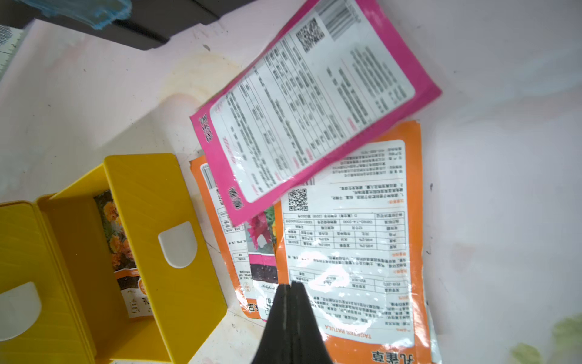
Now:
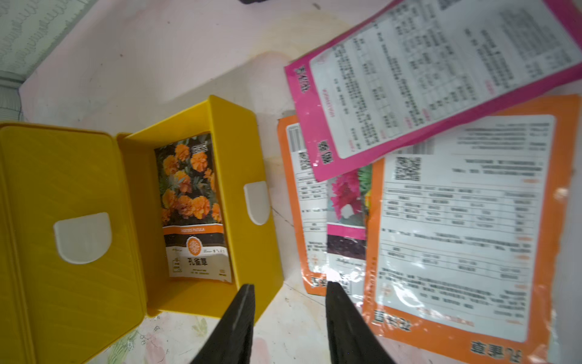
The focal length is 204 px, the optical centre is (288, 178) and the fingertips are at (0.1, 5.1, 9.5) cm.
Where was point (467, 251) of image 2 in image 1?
[356, 271]
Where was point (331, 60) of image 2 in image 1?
[226, 108]
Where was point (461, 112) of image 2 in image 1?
[334, 149]
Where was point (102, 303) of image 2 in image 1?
out of view
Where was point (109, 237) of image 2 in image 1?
[37, 306]
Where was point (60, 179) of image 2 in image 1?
out of view
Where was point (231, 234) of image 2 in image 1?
[146, 286]
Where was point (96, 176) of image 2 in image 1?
[15, 248]
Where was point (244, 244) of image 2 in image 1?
[167, 290]
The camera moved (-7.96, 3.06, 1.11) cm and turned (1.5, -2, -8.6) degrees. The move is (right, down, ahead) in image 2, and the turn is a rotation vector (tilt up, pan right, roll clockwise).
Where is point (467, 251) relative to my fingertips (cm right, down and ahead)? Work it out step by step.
In image 1: (356, 271)
Lens distortion: small
Corrected for the turn = (356, 271) rotated by (-1.5, 2, 8.6) degrees = (349, 289)
Disparity in x = 349 - 467 = -118 px
Pixels from centre = 349 - 288 = 61 px
Depth = (focal length * move right - pixels from centre * move ahead) / disparity = (204 * (-7.96) - 61 * 1.11) / (-118) = (-1623.84 - 67.71) / (-118) = -1691.55 / (-118) = 14.3 cm
Right of the camera ≈ 12.6 cm
Down from the camera ≈ 4.8 cm
From the fingertips = (right, down, depth) - fingertips = (12.6, 4.8, 14.3) - (0.1, 5.1, 9.5) = (12.5, -0.3, 4.8) cm
Between the fingers? no
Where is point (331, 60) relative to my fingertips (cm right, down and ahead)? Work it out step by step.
In image 1: (226, 108)
Lens distortion: small
Corrected for the turn = (226, 108) rotated by (-1.5, 2, 8.6) degrees = (245, 107)
Disparity in x = 245 - 331 = -86 px
Pixels from centre = 245 - 288 = -43 px
Depth = (focal length * move right - pixels from centre * move ahead) / disparity = (204 * (-7.96) - (-43) * 1.11) / (-86) = (-1623.84 - (-47.73)) / (-86) = -1576.11 / (-86) = 18.3 cm
Right of the camera ≈ 3.9 cm
Down from the camera ≈ -9.9 cm
From the fingertips = (right, down, depth) - fingertips = (3.9, -9.9, 18.3) - (0.1, 5.1, 9.5) = (3.8, -15.0, 8.8) cm
Between the fingers? no
